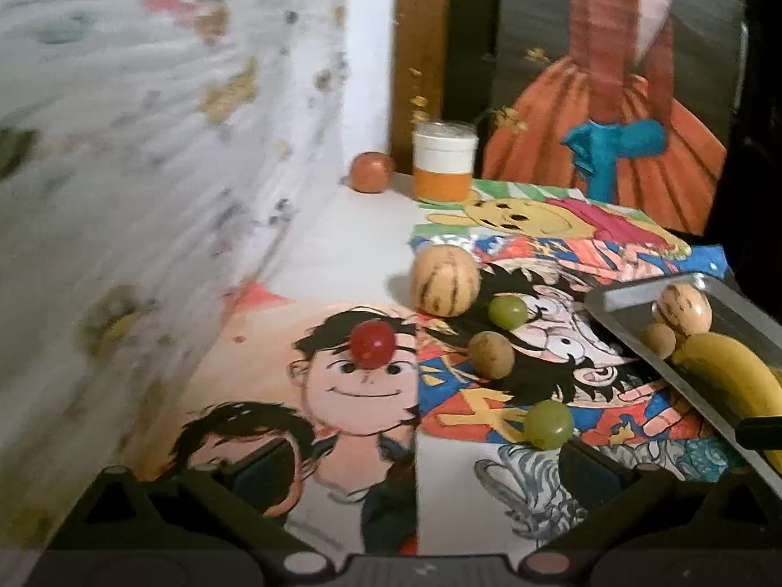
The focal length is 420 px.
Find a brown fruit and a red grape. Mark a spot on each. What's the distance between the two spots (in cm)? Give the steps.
Brown fruit: pixel (491, 353), depth ~ 24.1 cm
Red grape: pixel (371, 343), depth ~ 24.1 cm
Offset in the image plane ~ 7.0 cm
Depth offset = 24.1 - 24.1 = 0.0 cm
Straight-line distance = sqrt(offset in the image plane**2 + depth offset**2) = sqrt(7.0**2 + 0.0**2) = 7.0 cm
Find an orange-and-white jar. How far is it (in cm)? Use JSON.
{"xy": [444, 160], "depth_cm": 49.9}
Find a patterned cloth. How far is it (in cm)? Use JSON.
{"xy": [143, 149], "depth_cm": 11.9}
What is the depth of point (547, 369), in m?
0.26
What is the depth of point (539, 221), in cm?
51.5
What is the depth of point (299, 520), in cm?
16.3
